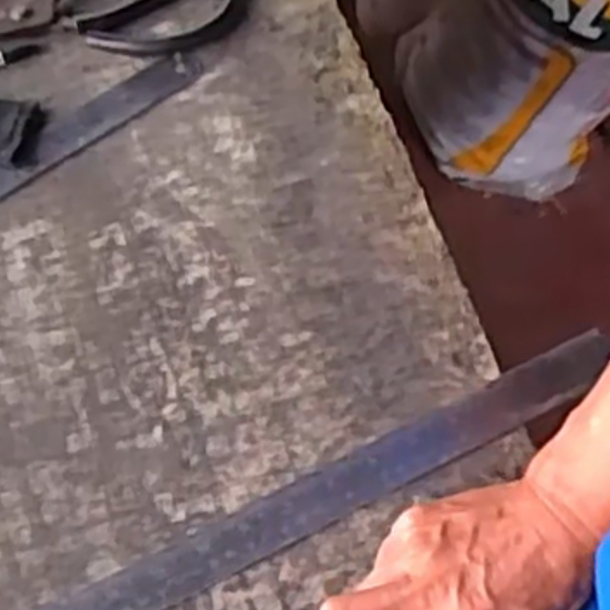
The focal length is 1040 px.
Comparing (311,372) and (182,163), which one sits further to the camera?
(182,163)

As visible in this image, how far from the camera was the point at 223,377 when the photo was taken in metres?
0.564

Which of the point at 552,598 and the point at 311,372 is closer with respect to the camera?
the point at 552,598

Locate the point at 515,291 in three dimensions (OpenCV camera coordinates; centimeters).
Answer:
(30.9, -1.6, 158.3)

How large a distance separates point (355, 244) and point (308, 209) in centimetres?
3.5

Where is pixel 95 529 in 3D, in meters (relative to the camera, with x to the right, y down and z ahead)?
(-0.107, 0.115, 0.515)

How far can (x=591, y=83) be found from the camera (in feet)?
4.801

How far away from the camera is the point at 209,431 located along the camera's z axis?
548 mm

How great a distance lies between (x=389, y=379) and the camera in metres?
0.572

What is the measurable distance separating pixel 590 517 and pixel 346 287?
19.8 cm

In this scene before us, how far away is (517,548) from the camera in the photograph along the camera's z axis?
1.526 ft

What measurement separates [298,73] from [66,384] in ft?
0.828

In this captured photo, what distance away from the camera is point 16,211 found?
60.9 cm

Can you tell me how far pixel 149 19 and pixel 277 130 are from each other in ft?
0.371

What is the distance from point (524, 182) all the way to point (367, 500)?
1.222 meters

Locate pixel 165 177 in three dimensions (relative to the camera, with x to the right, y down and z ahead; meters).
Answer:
(-0.084, -0.074, 0.626)

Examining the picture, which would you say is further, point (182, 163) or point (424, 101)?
point (424, 101)

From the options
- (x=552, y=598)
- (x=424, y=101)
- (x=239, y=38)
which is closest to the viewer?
(x=552, y=598)

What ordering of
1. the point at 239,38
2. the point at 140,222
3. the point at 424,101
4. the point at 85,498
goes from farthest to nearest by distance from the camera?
the point at 424,101
the point at 239,38
the point at 140,222
the point at 85,498

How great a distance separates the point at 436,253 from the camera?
615 millimetres

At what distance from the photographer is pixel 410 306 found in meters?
0.594

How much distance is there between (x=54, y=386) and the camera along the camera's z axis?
21.77 inches

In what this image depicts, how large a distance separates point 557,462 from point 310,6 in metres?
0.359
